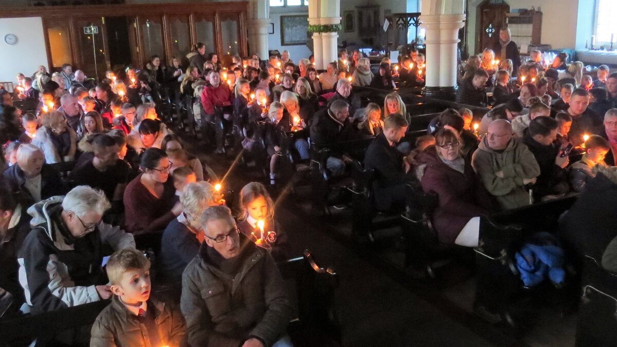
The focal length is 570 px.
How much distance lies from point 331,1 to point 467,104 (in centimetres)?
602

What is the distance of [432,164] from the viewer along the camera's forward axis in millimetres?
4098

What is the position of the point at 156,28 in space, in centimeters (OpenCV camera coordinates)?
(-426, -406, 1593)

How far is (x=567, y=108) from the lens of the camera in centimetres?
648

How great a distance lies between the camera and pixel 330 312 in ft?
10.5

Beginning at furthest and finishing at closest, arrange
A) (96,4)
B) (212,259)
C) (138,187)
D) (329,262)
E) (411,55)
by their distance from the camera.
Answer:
(96,4)
(411,55)
(329,262)
(138,187)
(212,259)

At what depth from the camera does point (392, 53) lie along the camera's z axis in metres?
15.0

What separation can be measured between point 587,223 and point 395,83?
8.80 metres

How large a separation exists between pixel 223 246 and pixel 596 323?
2.06 meters

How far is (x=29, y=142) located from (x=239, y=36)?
11.3 metres

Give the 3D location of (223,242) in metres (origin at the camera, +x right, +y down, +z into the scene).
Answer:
(-0.40, 0.32, 2.67)

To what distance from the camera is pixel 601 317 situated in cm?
305

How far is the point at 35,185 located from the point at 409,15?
14898mm

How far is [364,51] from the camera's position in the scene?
19.5m

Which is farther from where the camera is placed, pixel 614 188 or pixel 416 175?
pixel 416 175

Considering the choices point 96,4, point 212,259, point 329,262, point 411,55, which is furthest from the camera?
point 96,4

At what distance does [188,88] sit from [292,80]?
8.55 feet

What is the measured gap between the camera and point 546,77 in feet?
28.4

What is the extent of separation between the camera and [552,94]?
823cm

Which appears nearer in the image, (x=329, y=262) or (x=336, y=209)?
(x=329, y=262)

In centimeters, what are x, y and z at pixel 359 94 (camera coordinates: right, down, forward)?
(87, -133, 963)

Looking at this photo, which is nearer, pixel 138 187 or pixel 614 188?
pixel 614 188

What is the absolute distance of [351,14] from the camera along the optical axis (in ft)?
70.4
